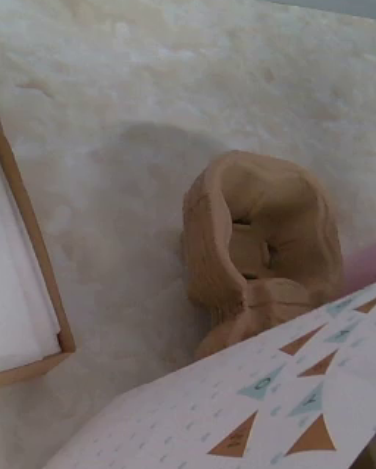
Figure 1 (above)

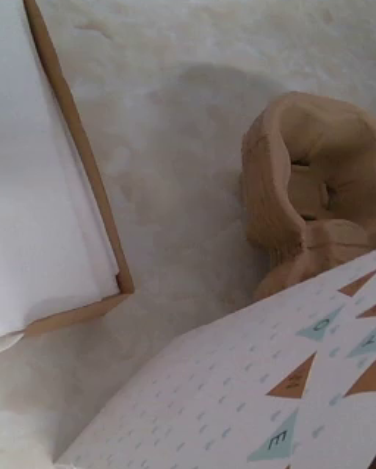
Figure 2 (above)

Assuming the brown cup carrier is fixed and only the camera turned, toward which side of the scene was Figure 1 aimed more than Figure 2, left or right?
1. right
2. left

1

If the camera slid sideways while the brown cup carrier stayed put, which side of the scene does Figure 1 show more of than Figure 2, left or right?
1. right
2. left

1

